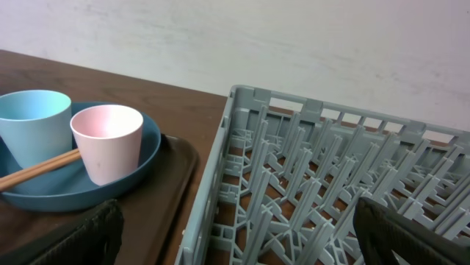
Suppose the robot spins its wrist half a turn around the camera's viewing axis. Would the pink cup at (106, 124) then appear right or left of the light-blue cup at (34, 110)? left
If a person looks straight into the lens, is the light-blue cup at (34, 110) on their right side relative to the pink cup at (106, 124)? yes
